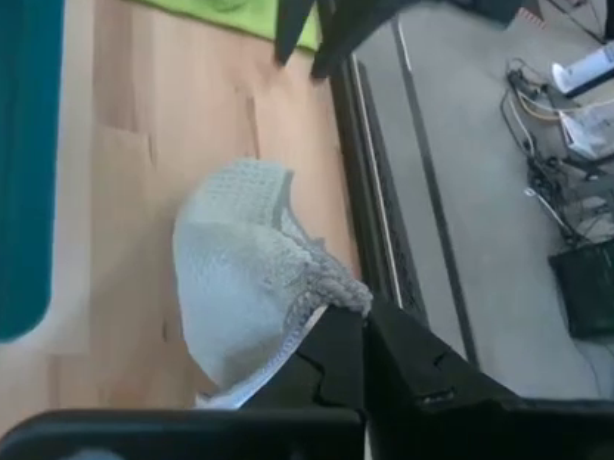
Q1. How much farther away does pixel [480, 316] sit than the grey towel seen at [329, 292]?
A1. 1.92 m

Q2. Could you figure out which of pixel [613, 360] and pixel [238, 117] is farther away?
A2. pixel [613, 360]

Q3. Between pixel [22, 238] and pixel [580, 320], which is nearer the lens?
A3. pixel [22, 238]

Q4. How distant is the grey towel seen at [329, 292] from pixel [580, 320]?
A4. 2.72 m

